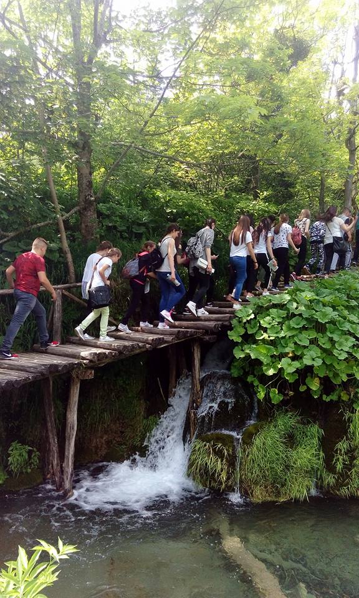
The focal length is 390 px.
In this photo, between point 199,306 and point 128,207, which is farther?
point 128,207

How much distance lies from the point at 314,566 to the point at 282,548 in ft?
1.41

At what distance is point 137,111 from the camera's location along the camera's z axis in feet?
24.2

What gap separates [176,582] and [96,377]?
12.4ft

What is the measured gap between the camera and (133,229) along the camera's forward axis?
9430 millimetres

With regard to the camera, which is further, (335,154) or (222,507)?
(335,154)

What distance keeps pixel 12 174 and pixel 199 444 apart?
5.74 meters

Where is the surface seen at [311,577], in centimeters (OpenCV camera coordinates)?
(154, 324, 459)

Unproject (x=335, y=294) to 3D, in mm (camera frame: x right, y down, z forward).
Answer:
(2887, -75, 7285)

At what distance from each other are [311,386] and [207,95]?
5106 millimetres

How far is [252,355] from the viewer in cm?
678

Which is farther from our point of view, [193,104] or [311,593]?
[193,104]

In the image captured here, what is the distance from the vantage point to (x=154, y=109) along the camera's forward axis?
7.38 metres

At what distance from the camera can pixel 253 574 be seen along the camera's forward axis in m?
4.62

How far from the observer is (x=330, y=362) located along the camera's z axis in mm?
6438

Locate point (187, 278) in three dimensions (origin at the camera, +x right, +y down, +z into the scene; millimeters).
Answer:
(208, -516, 9742)

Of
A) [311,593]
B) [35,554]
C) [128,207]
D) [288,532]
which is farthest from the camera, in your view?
[128,207]

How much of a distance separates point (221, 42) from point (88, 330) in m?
6.78

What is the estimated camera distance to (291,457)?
633 cm

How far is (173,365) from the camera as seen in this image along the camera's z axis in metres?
8.45

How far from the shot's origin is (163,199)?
10023mm

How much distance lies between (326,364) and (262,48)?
25.4 feet

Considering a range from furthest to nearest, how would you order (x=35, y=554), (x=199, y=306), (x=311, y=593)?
(x=199, y=306) > (x=311, y=593) > (x=35, y=554)
